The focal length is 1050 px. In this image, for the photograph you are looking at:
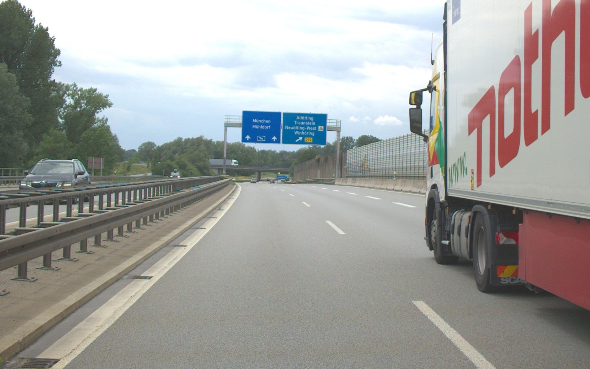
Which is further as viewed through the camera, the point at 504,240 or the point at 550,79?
the point at 504,240

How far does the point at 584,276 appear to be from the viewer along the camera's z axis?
870 centimetres

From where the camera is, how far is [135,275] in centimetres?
1481

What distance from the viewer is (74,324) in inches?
411

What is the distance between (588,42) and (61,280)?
7449 millimetres

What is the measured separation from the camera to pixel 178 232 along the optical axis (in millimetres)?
23712

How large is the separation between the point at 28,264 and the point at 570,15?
18.8ft

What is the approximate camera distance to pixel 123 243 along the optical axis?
62.2 feet

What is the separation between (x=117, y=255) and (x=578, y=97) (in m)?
10.0

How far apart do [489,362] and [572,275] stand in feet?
3.86

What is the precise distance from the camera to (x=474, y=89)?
1327cm

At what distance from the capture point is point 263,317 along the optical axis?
11.1 m

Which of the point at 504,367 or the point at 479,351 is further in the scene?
the point at 479,351

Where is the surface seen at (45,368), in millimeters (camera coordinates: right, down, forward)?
(-1947, 1466, 8262)

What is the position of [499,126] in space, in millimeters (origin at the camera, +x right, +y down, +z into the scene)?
(2302, -600, 11728)

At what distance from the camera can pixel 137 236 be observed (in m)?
21.5

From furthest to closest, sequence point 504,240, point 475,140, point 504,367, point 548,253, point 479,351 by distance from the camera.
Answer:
point 475,140
point 504,240
point 548,253
point 479,351
point 504,367

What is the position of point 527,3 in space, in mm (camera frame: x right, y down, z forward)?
(2312, -1733, 10370)

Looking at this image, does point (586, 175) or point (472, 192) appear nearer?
point (586, 175)

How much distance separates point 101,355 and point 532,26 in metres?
5.07

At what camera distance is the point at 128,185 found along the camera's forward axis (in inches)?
1207

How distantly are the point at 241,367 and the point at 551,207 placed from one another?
3.24 meters

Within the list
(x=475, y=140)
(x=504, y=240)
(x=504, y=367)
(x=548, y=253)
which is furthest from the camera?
(x=475, y=140)
